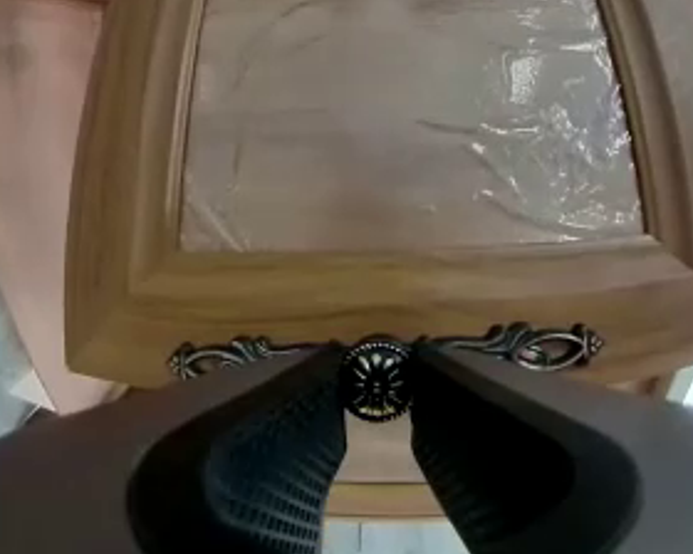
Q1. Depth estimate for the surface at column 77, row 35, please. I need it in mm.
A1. 347

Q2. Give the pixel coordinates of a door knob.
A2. column 377, row 374

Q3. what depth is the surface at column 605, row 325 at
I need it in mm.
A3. 122

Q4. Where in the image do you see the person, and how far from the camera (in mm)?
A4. person not visible

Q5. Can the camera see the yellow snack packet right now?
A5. no

